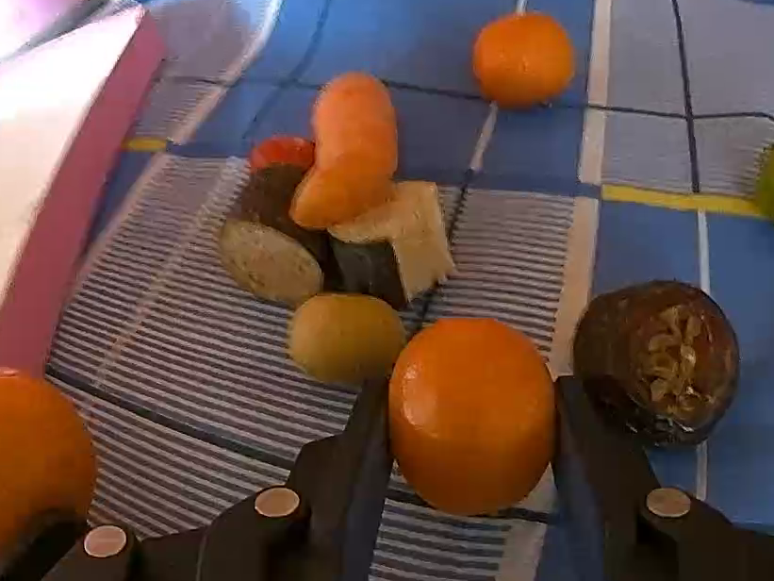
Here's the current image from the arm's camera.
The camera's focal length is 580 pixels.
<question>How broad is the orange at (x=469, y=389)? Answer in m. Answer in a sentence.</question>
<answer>The true width of the orange at (x=469, y=389) is 0.03 m.</answer>
